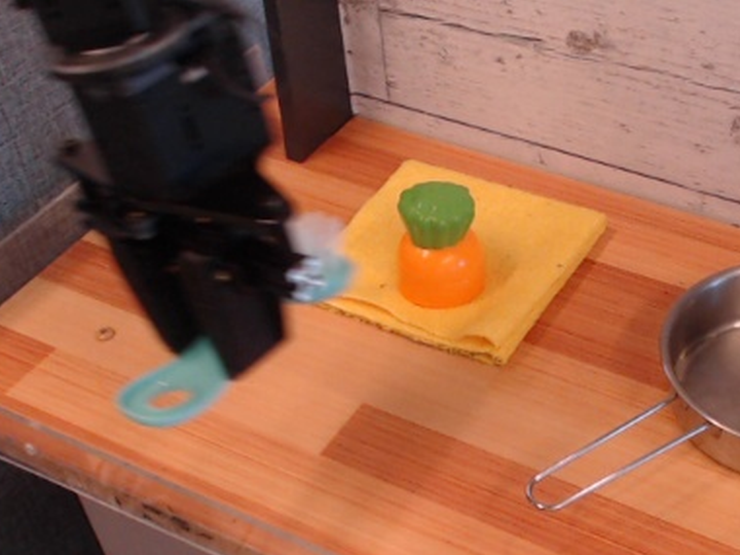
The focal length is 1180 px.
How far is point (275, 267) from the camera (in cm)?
34.3
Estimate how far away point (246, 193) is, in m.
0.34
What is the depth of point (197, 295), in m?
0.36
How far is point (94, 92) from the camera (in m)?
0.33
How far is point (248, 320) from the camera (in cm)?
37.7
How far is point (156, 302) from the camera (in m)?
0.39
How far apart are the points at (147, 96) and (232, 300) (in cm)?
6.4
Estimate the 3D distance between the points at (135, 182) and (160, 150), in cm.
1.9
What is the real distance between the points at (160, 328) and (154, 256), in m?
0.03
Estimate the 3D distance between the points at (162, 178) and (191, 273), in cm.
3.0
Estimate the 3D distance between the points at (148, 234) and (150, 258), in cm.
0.8
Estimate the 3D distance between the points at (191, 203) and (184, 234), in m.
0.03
